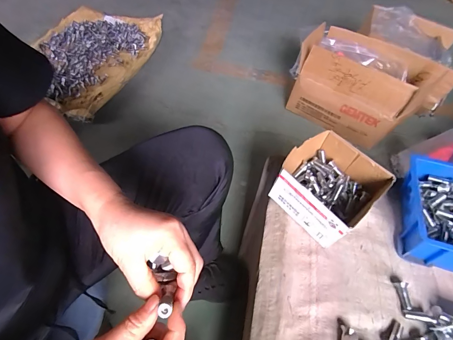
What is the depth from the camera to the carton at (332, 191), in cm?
49.0
